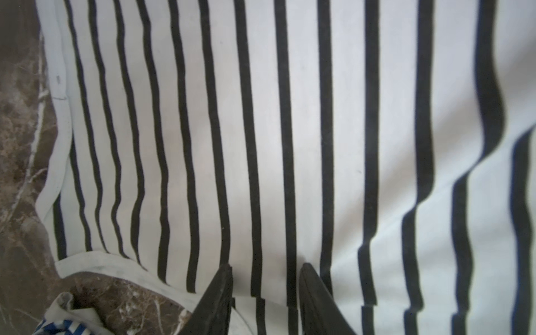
end effector to the cloth at 274,135 axial: 2.5 centimeters
the cloth at 274,135 lateral offset: 0.4 centimeters to the right
the cloth at 274,135 above/below tool axis (wrist cam): 6.0 centimeters up
